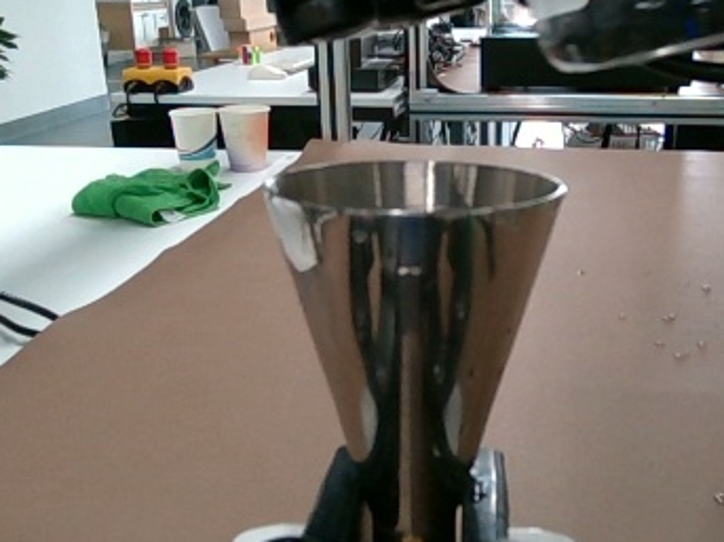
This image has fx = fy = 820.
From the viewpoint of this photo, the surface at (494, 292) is 11.1 centimeters away.
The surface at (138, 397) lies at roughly 55.9 centimeters from the camera.
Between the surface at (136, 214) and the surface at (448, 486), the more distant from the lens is the surface at (136, 214).
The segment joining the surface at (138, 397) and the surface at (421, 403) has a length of 47.2 centimeters.
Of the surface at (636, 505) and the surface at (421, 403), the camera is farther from the surface at (636, 505).
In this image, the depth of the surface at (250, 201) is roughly 100.5 centimeters.
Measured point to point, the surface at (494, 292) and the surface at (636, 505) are 34.8 centimeters apart.
